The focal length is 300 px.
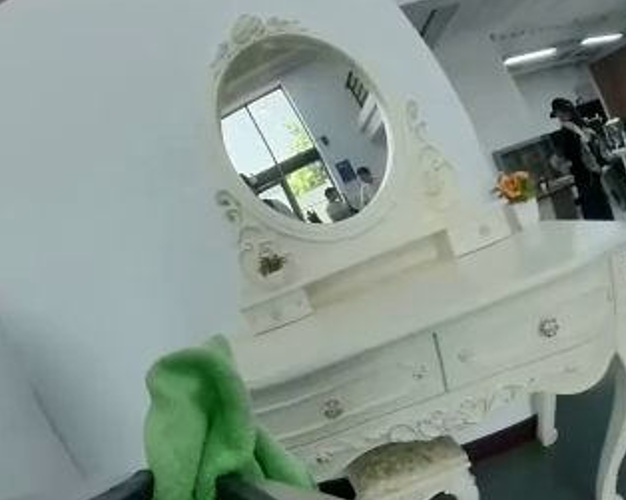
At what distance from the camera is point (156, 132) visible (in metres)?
0.89

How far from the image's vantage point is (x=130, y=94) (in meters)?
0.89

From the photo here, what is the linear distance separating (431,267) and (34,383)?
1620mm

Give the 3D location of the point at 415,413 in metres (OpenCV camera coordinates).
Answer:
(0.200, 0.275, 0.514)

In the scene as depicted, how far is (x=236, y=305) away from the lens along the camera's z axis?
0.92m

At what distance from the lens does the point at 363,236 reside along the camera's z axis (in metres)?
0.89

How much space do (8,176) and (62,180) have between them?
332 mm

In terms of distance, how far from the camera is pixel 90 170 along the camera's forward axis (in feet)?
2.88

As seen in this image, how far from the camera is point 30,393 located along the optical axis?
839mm

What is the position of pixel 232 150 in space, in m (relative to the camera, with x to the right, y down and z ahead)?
(-0.223, -0.305, 0.892)

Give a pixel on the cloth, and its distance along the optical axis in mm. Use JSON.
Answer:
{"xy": [194, 485], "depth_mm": 75}

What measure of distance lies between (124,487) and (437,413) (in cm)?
57.9

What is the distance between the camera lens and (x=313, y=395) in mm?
488

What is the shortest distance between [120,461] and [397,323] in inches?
49.83

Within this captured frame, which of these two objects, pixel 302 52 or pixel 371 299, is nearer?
pixel 371 299

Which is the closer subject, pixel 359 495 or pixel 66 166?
pixel 359 495

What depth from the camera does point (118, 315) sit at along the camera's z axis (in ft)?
2.93
